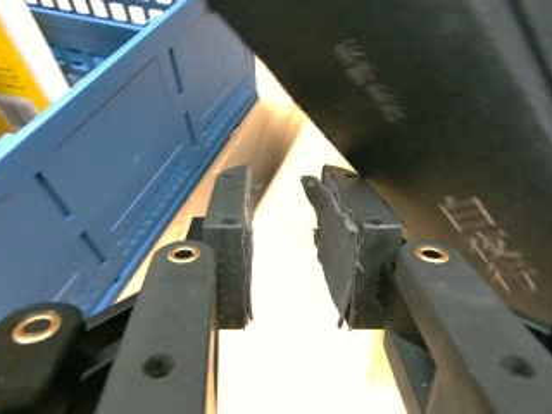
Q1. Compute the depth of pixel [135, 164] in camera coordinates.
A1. 16.8 centimetres.

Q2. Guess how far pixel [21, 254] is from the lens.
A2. 12.4 centimetres.

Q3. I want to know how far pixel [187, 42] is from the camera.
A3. 17.7 centimetres.

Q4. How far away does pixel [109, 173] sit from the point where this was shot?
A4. 15.3 centimetres.

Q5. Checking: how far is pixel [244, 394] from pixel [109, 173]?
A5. 10.7 centimetres.

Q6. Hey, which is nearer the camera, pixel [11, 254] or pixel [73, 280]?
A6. Pixel [11, 254].

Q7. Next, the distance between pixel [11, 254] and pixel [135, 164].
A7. 6.4 centimetres.

